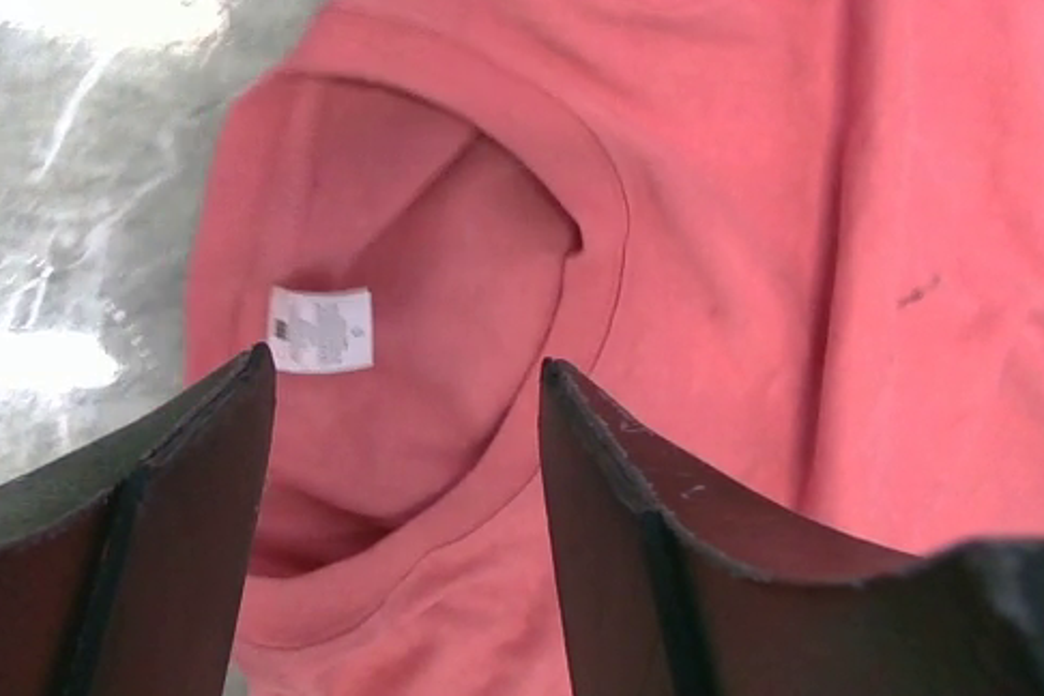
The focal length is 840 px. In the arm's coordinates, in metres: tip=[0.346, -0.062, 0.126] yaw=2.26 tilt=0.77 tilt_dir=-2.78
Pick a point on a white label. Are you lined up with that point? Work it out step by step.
White label: at (319, 331)
Going straight down, the gripper lands at: (314, 278)
Error right in the picture ≈ 0.000 m
Error up in the picture ≈ -0.016 m
Picture right, in the arm's axes = (cos(yaw), sin(yaw)) = (cos(2.26), sin(2.26)) = (-0.636, 0.772)
Picture up, in the arm's axes = (-sin(yaw), cos(yaw)) = (-0.772, -0.636)
Move = error right × picture right + error up × picture up = 0.000 × (-0.636, 0.772) + (-0.016) × (-0.772, -0.636) = (0.012, 0.010) m
New position = tip + move = (0.346, -0.062) + (0.012, 0.010) = (0.358, -0.052) m
Distance to move = √(0.012² + 0.010²) = 0.016 m
Lined up (within 0.02 m)? 0.016 < 0.02, so yes
